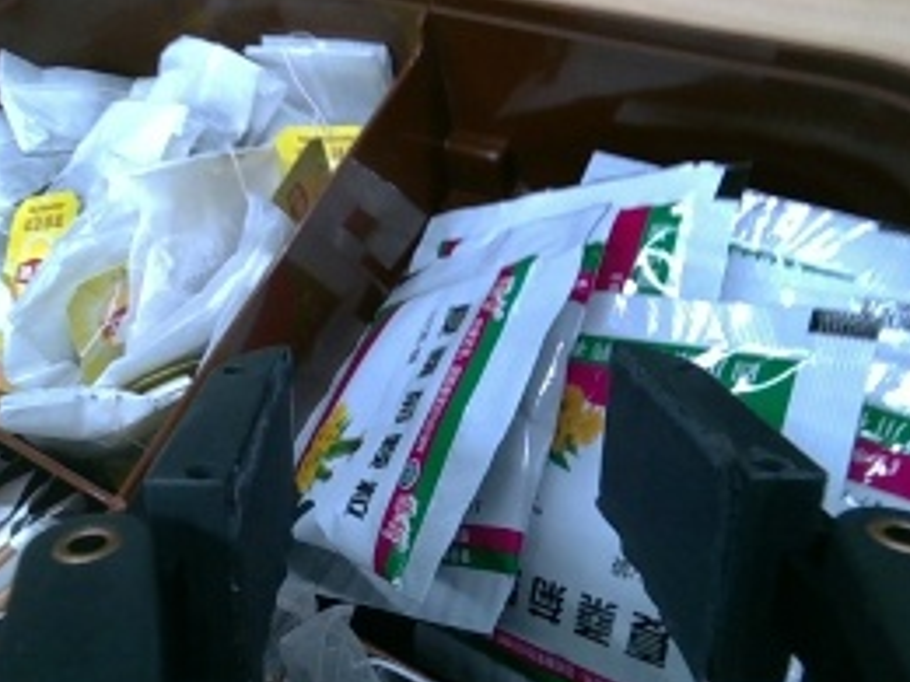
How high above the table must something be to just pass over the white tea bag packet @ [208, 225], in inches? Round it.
2 in.
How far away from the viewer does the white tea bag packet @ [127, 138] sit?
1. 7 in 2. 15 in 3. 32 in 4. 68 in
1.
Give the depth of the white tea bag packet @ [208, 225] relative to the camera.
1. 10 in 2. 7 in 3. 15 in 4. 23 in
2.
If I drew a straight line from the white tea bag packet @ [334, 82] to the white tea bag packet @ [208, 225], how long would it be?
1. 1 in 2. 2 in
2.
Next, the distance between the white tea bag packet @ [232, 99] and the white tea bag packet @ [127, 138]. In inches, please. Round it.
1 in.
